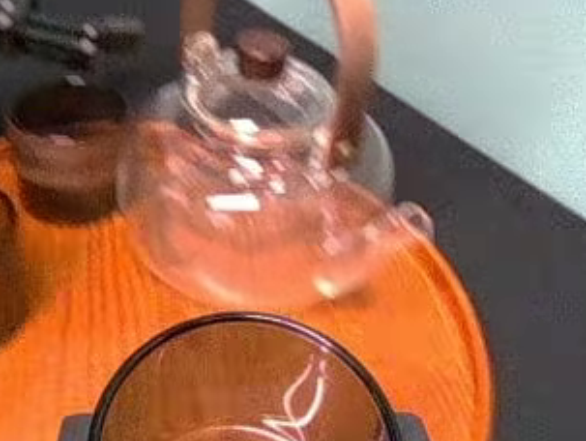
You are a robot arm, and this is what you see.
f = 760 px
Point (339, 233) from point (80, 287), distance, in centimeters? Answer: roughly 13.8 cm
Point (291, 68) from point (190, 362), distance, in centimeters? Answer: roughly 22.0 cm
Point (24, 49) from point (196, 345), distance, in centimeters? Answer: roughly 24.9 cm
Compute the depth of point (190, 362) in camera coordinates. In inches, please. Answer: roughly 7.4 in
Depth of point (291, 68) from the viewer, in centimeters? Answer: roughly 37.7 cm
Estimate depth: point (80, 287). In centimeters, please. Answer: roughly 38.7 cm
